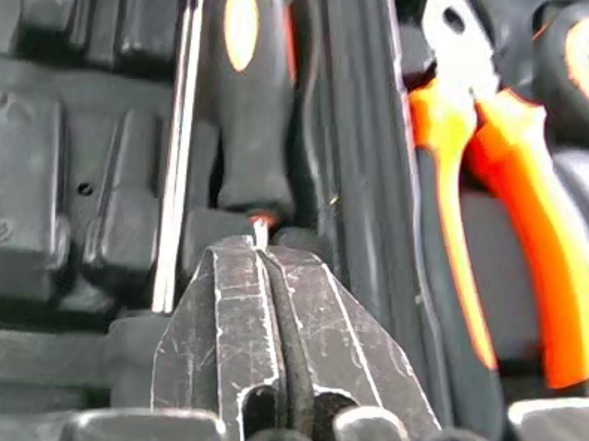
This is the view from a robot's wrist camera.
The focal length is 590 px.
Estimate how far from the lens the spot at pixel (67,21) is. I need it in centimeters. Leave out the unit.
14.0
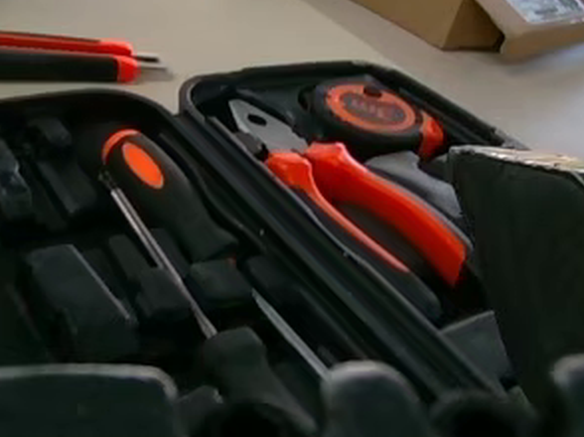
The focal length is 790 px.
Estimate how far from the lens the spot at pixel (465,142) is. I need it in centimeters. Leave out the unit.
39.2
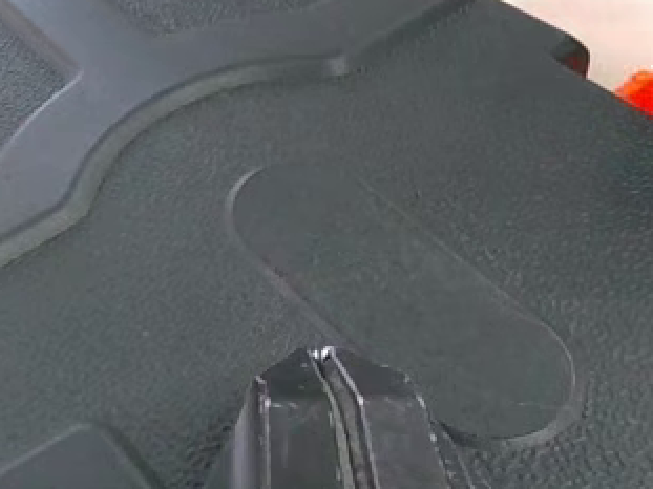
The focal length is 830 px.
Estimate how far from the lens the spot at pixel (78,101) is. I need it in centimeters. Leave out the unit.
14.4
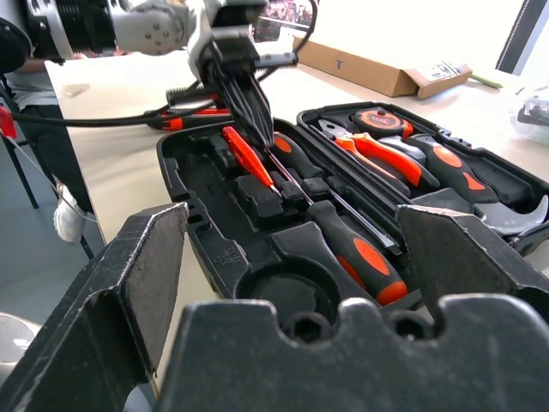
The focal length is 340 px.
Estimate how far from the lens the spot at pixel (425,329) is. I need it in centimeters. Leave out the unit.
5.0
